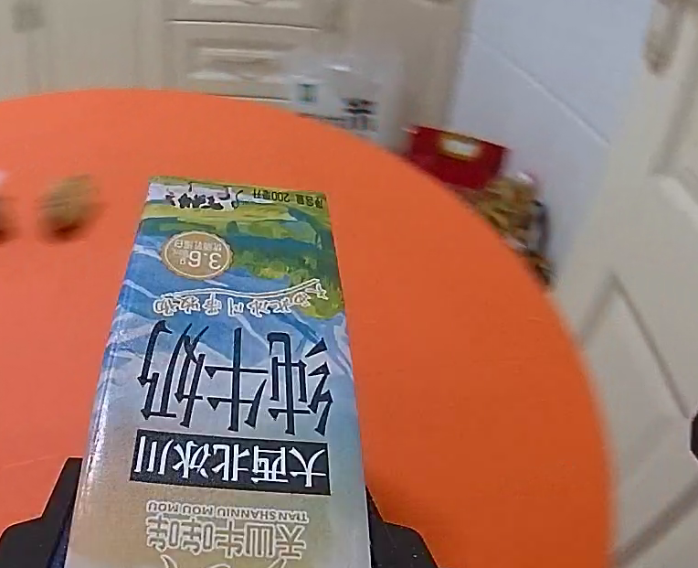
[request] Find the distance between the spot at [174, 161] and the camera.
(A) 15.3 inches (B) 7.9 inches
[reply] (A) 15.3 inches
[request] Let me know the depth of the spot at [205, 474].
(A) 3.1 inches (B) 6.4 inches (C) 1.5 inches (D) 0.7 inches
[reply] (A) 3.1 inches
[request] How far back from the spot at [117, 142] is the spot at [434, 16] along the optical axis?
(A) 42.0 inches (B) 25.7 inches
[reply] (A) 42.0 inches
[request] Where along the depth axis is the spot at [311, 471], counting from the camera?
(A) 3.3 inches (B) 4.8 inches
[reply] (A) 3.3 inches
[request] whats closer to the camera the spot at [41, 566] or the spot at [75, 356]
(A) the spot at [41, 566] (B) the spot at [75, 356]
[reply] (A) the spot at [41, 566]
